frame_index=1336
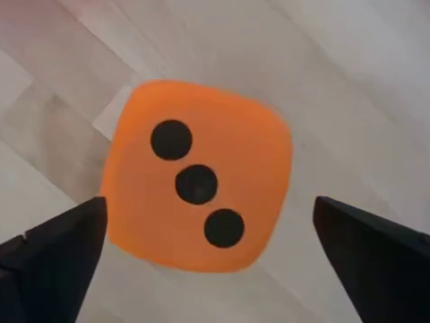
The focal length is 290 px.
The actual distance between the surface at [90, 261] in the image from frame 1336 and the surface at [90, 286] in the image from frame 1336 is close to 127 millimetres.
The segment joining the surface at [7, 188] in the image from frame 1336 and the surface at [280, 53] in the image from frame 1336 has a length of 205 millimetres.
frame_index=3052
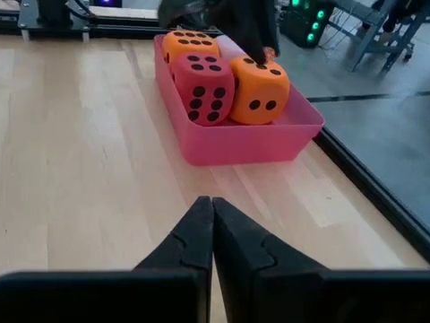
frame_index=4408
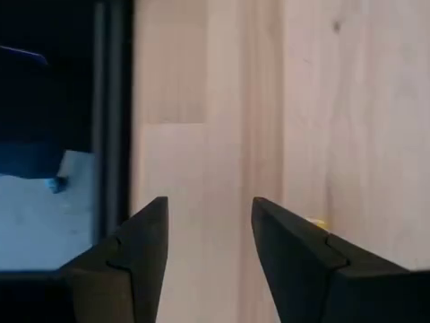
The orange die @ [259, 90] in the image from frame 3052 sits 405 millimetres from the camera.
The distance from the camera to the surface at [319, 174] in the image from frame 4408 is 170 millimetres.
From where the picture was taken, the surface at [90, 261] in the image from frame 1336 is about 89 millimetres away.
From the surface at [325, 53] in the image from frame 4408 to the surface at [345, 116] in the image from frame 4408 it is 37 millimetres.
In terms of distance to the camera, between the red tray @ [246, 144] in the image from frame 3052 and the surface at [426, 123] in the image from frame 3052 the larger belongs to the surface at [426, 123] in the image from frame 3052.
